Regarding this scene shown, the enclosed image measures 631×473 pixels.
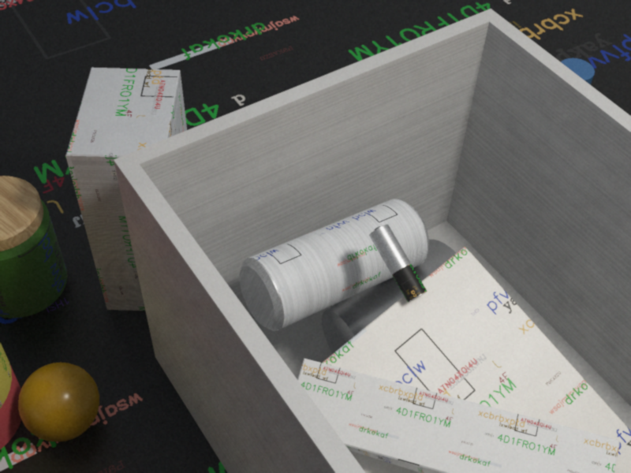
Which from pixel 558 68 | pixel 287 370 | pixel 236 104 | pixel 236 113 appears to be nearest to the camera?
pixel 287 370

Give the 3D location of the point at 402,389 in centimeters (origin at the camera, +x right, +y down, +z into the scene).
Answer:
(5.1, 9.0, 50.8)

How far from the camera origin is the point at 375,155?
2.147ft

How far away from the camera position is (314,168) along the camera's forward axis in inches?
24.48

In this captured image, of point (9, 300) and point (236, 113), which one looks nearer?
point (236, 113)

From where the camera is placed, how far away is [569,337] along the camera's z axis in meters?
0.700

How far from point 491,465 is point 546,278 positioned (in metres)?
0.245

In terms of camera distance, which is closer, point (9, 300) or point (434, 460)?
point (434, 460)

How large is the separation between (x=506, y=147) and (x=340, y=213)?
0.454 feet

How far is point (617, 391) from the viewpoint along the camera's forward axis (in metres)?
0.674

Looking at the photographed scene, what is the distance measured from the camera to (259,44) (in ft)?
3.134

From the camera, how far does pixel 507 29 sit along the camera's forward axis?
61.8cm

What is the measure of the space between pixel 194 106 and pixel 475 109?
0.325m

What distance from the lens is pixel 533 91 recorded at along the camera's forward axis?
2.012 ft

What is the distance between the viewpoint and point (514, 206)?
0.690 metres

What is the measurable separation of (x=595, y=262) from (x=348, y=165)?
19.5cm

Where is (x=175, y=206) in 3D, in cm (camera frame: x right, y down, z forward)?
(-9.1, -2.0, 56.4)
